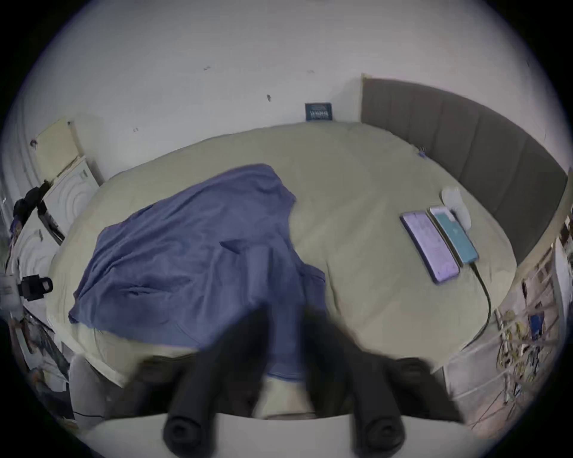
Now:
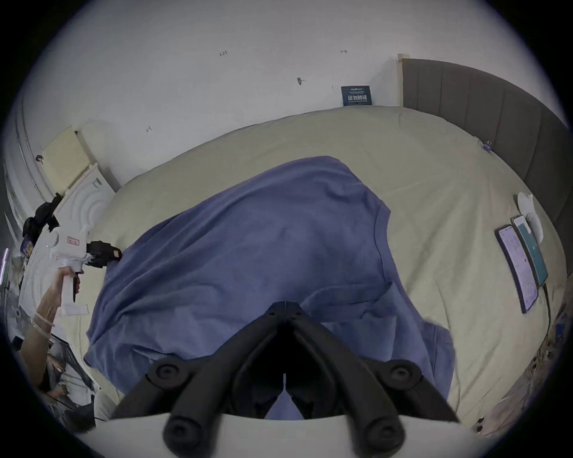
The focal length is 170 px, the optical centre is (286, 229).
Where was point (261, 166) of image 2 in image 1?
[222, 170]
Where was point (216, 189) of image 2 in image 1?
[188, 185]
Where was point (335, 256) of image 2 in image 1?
[252, 223]
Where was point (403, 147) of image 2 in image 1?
[333, 156]
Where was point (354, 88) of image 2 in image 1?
[317, 105]
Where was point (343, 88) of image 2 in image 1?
[307, 104]
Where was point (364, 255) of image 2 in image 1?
[270, 223]
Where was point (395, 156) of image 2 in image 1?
[322, 163]
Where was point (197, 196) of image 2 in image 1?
[173, 190]
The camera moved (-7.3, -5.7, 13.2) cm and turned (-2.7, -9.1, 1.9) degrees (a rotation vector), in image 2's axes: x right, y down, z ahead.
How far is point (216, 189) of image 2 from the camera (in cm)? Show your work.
Match in image 1: (188, 185)
Lens distortion: too large to triangulate
Estimated depth ≈ 37.9 cm
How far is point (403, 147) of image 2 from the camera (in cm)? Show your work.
Match in image 1: (333, 156)
Lens distortion: too large to triangulate
Estimated depth ≈ 32.9 cm
